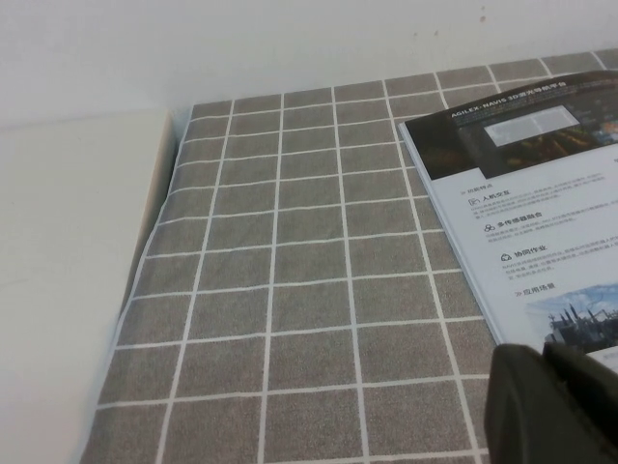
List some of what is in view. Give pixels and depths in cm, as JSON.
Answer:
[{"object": "page", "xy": [540, 222], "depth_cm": 37.8}]

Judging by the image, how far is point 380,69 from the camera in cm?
56.2

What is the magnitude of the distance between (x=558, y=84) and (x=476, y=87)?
0.07 m

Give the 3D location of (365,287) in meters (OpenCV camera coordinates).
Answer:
(0.037, 0.030, 0.362)

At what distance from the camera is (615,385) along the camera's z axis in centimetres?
9.1

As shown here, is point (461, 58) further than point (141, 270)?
Yes

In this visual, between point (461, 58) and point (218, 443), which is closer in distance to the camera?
point (218, 443)

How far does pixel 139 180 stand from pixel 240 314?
0.18 metres

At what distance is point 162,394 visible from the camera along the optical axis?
319 millimetres

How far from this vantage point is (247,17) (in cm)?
51.9

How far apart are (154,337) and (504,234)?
0.23 metres

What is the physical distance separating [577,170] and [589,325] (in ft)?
0.41

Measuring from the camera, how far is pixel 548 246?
0.36 m

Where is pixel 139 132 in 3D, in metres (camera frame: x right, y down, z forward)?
(-0.154, -0.099, 0.543)

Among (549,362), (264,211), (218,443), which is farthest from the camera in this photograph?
(264,211)

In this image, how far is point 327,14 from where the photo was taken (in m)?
0.52

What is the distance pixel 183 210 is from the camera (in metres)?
0.44

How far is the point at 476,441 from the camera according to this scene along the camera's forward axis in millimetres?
280
